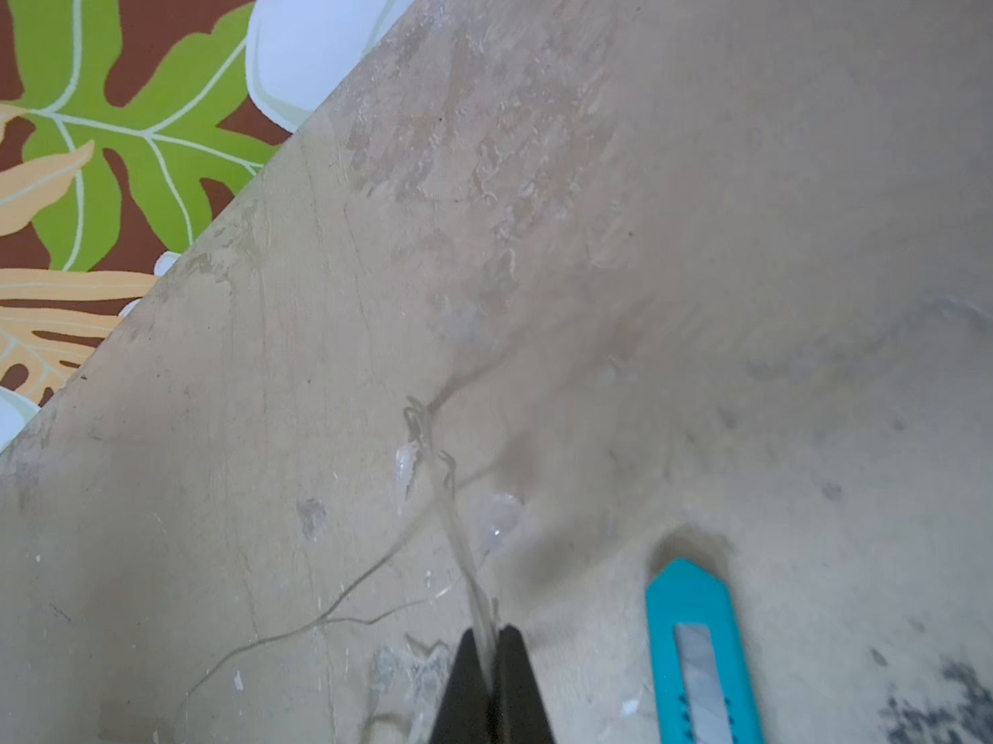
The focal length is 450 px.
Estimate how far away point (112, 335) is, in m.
0.301
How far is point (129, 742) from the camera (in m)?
0.247
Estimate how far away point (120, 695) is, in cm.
25.5
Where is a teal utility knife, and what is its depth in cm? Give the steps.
Location: (709, 724)
Opposite edges: (655, 690), (749, 678)
Size in pixels = sqrt((749 - 655)**2 + (690 - 678)**2) = 95 px
Physical size ~ 2.5 cm
Distance from the camera = focal length * physical size / size in pixels = 450 * 2.5 / 95 = 11.8 cm
